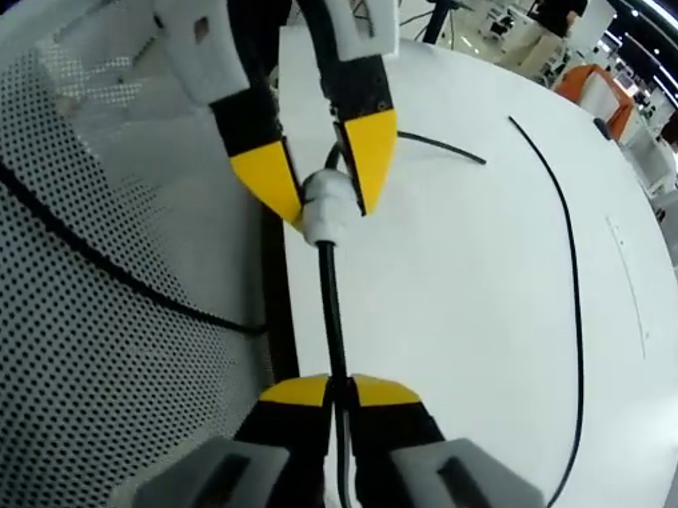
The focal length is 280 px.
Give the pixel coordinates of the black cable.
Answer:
(332, 304)

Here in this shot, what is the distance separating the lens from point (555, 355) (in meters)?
0.22

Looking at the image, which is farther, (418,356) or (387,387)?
(418,356)

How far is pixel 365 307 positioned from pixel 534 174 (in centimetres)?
33.5

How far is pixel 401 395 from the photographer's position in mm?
86

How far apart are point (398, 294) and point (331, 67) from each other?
175mm

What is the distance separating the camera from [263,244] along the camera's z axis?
223mm

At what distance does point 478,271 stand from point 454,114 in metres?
0.24

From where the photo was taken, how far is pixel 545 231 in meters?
0.29

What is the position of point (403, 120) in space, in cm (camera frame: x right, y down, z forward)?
(7.9, -16.4, 31.4)

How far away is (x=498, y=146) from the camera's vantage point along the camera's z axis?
337mm

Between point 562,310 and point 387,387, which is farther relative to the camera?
point 562,310

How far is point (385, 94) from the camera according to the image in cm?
8.9

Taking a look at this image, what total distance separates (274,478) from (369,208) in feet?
0.34

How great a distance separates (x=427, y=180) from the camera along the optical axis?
27.7cm

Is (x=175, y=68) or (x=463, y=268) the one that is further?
(x=463, y=268)

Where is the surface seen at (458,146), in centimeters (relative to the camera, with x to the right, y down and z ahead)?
(15.0, -13.6, 31.4)

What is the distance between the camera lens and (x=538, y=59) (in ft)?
5.99

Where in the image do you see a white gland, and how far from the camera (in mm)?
(327, 206), 106 mm
